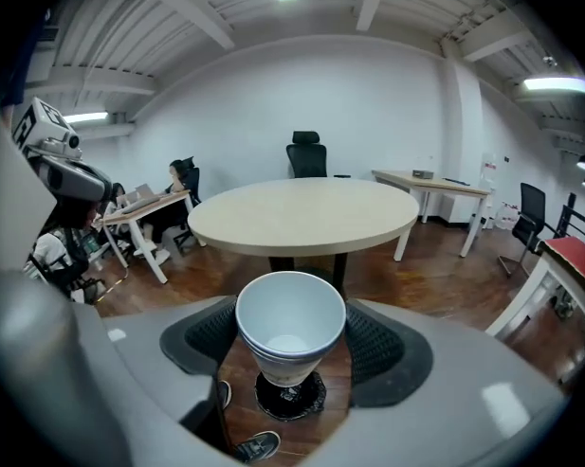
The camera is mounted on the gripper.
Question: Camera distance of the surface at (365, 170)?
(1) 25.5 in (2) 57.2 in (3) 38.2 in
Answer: 2

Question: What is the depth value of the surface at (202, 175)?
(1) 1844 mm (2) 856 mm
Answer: 1

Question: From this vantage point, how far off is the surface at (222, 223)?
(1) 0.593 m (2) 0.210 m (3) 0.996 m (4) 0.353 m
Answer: 4

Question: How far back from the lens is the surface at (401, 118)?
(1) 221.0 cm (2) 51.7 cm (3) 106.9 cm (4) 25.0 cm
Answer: 3

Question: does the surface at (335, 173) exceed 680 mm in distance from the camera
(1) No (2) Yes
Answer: 2

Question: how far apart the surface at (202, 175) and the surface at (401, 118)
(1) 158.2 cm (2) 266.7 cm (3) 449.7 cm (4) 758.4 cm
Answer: 2

